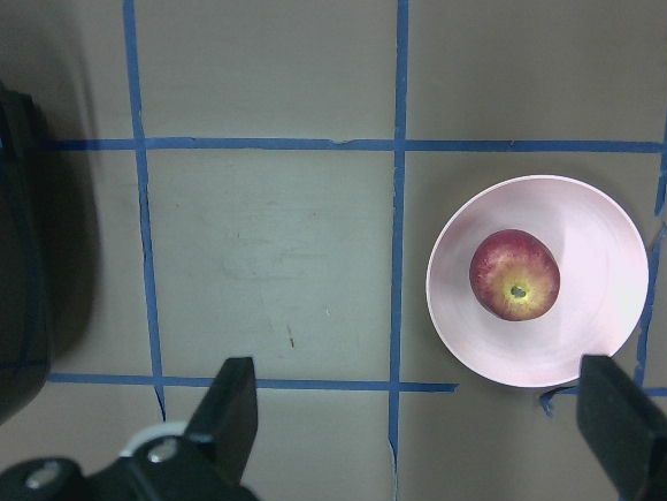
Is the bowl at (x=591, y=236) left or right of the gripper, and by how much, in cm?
Something like 18 cm right.
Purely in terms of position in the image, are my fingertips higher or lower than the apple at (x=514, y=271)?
The fingertips are lower in the image.
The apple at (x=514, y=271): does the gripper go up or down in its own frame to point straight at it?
Go down.
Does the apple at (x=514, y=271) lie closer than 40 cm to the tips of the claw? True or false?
true
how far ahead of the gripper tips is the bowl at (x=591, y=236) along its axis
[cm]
About 34 cm.
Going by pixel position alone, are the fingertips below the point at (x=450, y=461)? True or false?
False.
